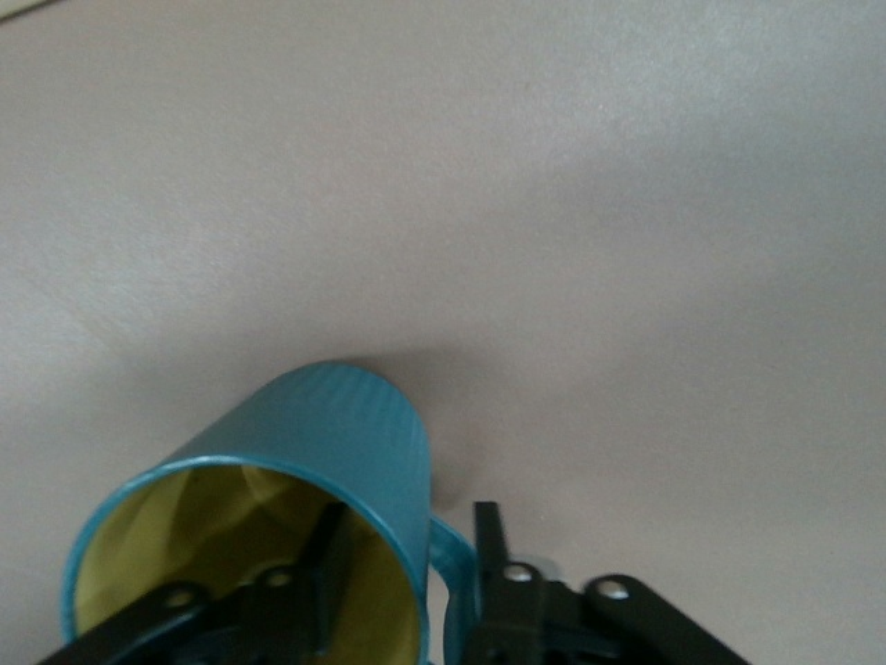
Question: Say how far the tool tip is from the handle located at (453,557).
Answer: About 0.015m.

